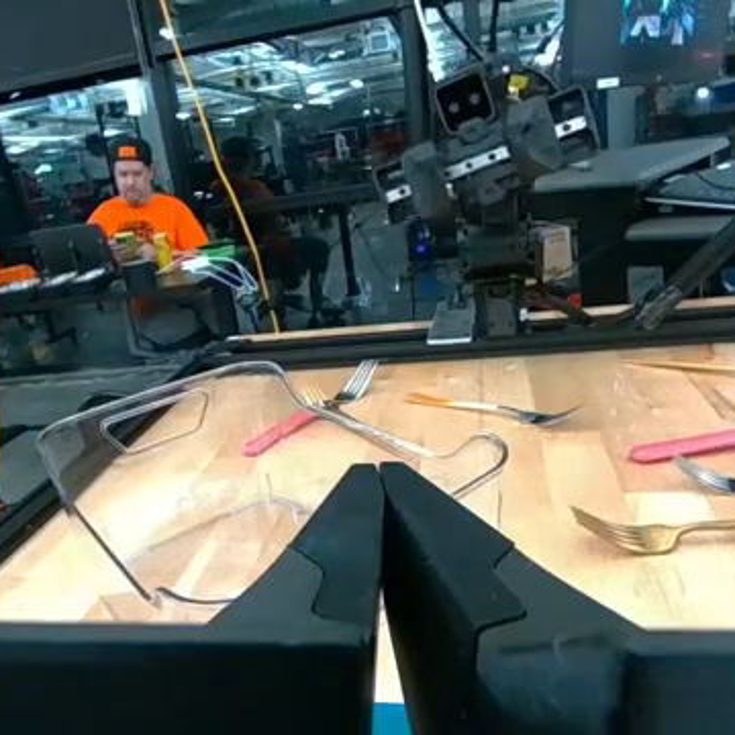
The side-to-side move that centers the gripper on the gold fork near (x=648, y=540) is 7 in to the right.
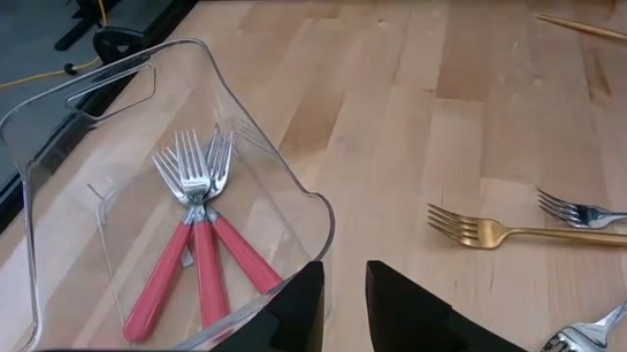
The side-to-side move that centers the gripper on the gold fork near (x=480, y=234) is 5 in to the right.
